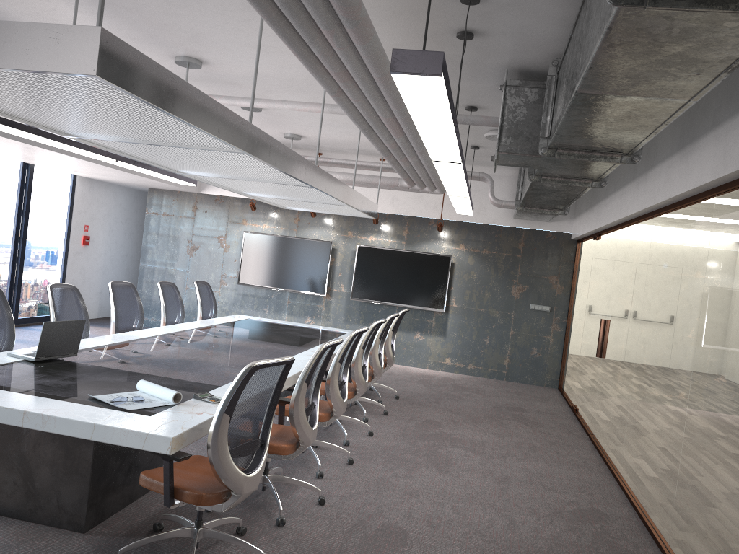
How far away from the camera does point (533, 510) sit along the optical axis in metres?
4.78

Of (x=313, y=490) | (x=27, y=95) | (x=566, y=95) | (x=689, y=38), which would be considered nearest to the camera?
(x=689, y=38)

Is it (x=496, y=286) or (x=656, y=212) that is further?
(x=496, y=286)

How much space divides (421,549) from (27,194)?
8759 mm

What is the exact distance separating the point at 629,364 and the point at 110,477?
450 cm

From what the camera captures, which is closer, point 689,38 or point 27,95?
point 689,38

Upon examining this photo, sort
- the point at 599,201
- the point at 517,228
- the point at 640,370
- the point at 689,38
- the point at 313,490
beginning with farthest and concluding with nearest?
the point at 517,228 → the point at 599,201 → the point at 640,370 → the point at 313,490 → the point at 689,38

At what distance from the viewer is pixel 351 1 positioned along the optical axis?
9.22 feet

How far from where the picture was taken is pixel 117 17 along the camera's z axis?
500 centimetres

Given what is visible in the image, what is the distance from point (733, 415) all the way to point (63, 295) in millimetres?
5190

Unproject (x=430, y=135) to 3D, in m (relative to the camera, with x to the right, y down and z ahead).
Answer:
(0.35, -0.80, 3.65)

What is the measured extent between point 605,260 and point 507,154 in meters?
3.37

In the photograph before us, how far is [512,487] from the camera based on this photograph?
5.24 m

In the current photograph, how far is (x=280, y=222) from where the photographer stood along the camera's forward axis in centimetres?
1126

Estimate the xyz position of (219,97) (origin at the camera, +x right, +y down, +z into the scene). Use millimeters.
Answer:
(-1534, -1844, 6555)

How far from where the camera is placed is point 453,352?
35.2ft

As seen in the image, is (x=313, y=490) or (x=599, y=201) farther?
(x=599, y=201)

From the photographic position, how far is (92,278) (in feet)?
38.8

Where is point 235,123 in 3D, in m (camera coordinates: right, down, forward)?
(-0.81, -0.93, 3.87)

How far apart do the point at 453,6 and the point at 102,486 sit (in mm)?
3575

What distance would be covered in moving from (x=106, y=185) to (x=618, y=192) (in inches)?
359

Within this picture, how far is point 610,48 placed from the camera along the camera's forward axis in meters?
2.60

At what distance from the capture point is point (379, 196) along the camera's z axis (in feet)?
35.9
